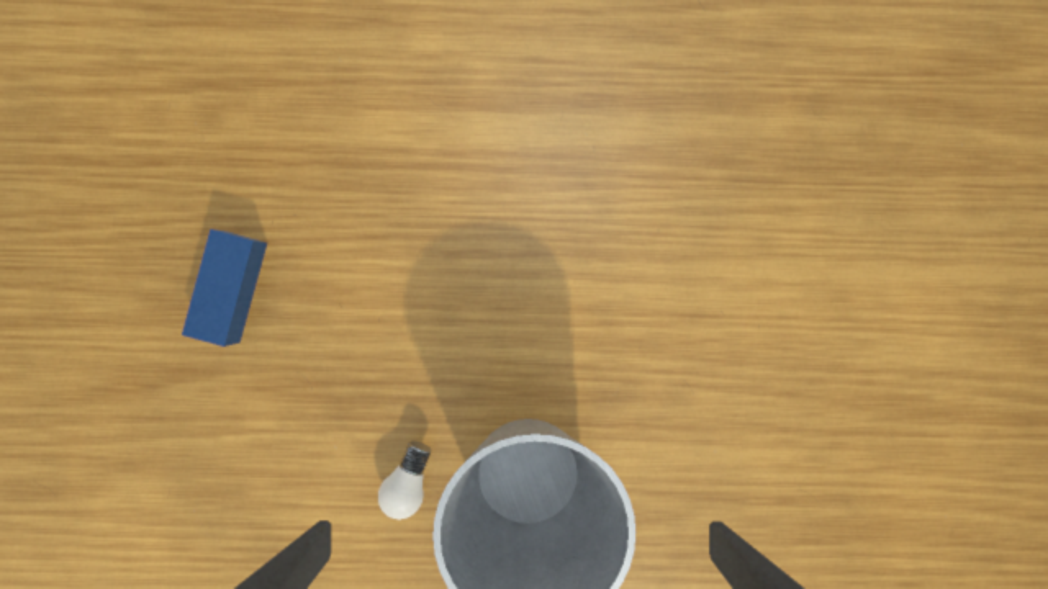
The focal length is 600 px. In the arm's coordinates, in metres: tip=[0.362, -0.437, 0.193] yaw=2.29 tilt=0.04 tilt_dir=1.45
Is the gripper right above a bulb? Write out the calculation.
Bulb: at (405, 483)
Going straight down, the gripper lands at: (514, 438)
Error right in the picture ≈ -0.057 m
Error up in the picture ≈ -0.041 m
Picture right, in the arm's axes = (cos(yaw), sin(yaw)) = (cos(2.29), sin(2.29)) = (-0.659, 0.752)
Picture up, in the arm's axes = (-sin(yaw), cos(yaw)) = (-0.752, -0.659)
Move = error right × picture right + error up × picture up = -0.057 × (-0.659, 0.752) + (-0.041) × (-0.752, -0.659) = (0.068, -0.016) m
Goal = tip + move = (0.362, -0.437) + (0.068, -0.016) = (0.430, -0.453) m
Distance to move = √(0.068² + (-0.016)²) = 0.070 m
Lined up (within 0.02 m)? 0.070 ≥ 0.02, so no
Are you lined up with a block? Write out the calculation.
Block: at (225, 288)
Going straight down, the gripper lands at: (514, 438)
Error right in the picture ≈ -0.152 m
Error up in the picture ≈ 0.063 m
Picture right, in the arm's axes = (cos(yaw), sin(yaw)) = (cos(2.29), sin(2.29)) = (-0.659, 0.752)
Picture up, in the arm's axes = (-sin(yaw), cos(yaw)) = (-0.752, -0.659)
Move = error right × picture right + error up × picture up = -0.152 × (-0.659, 0.752) + 0.063 × (-0.752, -0.659) = (0.053, -0.156) m
Goal = tip + move = (0.362, -0.437) + (0.053, -0.156) = (0.415, -0.593) m
Distance to move = √(0.053² + (-0.156)²) = 0.165 m
Lined up (within 0.02 m)? 0.165 ≥ 0.02, so no
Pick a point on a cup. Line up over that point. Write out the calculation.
Cup: at (534, 516)
Going straight down, the gripper lands at: (514, 438)
Error right in the picture ≈ 0.013 m
Error up in the picture ≈ -0.067 m
Picture right, in the arm's axes = (cos(yaw), sin(yaw)) = (cos(2.29), sin(2.29)) = (-0.659, 0.752)
Picture up, in the arm's axes = (-sin(yaw), cos(yaw)) = (-0.752, -0.659)
Move = error right × picture right + error up × picture up = 0.013 × (-0.659, 0.752) + (-0.067) × (-0.752, -0.659) = (0.042, 0.054) m
Goal = tip + move = (0.362, -0.437) + (0.042, 0.054) = (0.404, -0.383) m
Distance to move = √(0.042² + 0.054²) = 0.068 m
Already lined up (within 0.02 m)? 0.068 ≥ 0.02, so no
